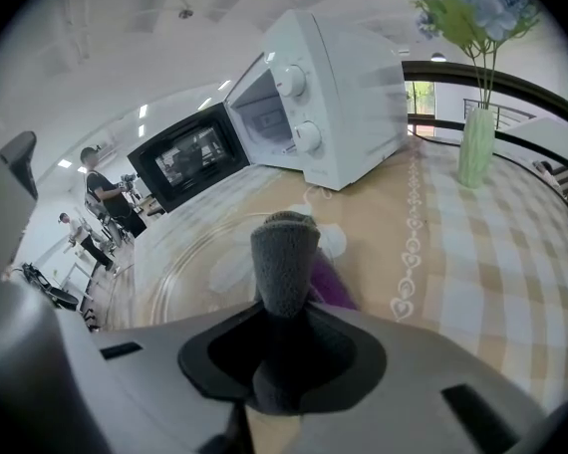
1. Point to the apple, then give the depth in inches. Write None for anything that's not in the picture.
None
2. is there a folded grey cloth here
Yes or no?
yes
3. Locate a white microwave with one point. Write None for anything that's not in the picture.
(338, 97)
